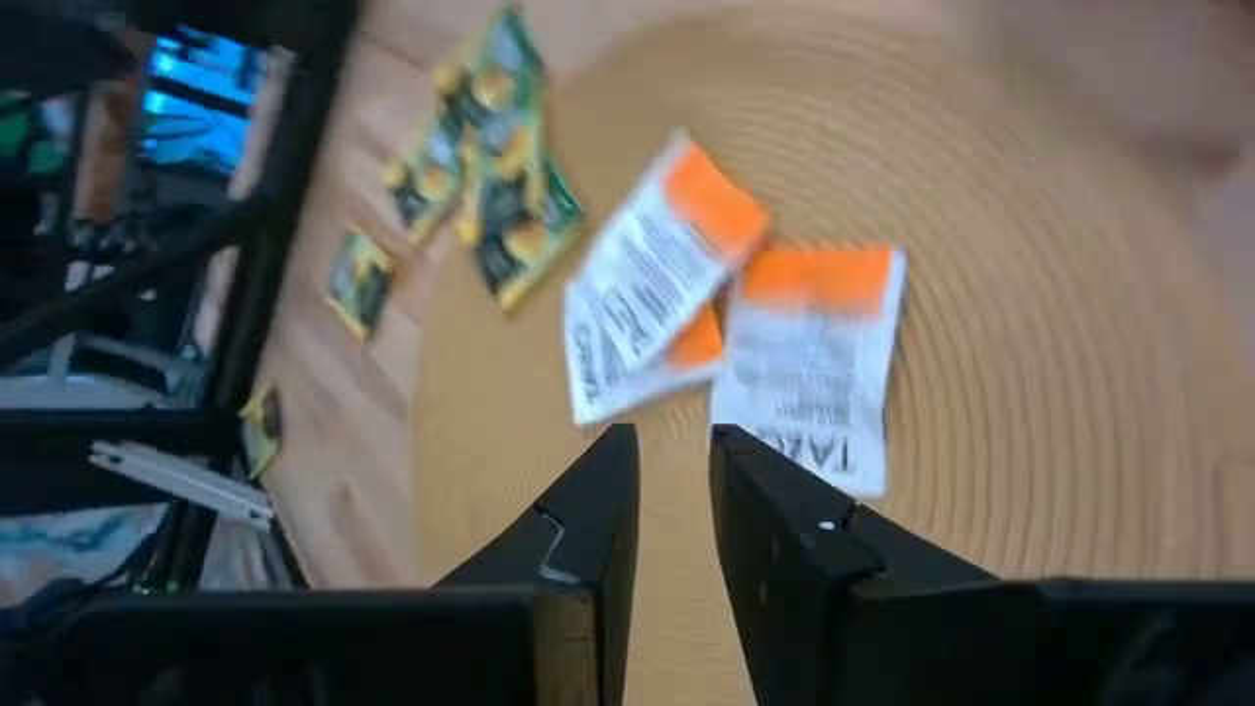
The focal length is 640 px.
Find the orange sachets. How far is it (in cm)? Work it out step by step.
Pixel: (657, 295)
Edge pixels: (600, 320), (728, 179)
Apparent size = √((728 - 600)² + (320 - 179)²) = 190 px
Actual size ≈ 7.9 cm
Distance = focal length × actual size / apparent size = 640 × 7.9 / 190 = 26.6 cm
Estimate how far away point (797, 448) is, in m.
0.216
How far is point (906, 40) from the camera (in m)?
0.207
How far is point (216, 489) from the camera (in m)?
0.523
